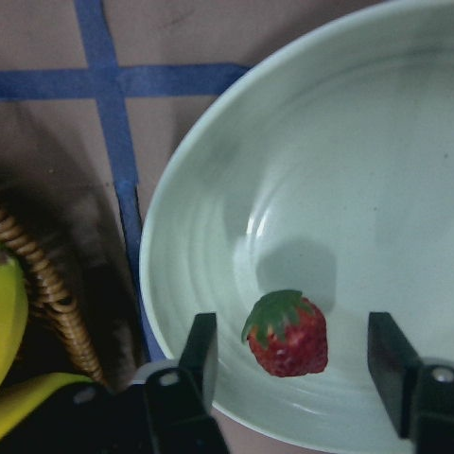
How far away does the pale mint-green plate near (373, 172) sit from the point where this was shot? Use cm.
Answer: Close to 15.2 cm.
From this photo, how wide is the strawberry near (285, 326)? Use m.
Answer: That'd be about 0.035 m.
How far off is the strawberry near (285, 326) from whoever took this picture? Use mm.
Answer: Roughly 169 mm.
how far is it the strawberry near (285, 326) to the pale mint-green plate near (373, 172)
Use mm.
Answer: Around 66 mm.
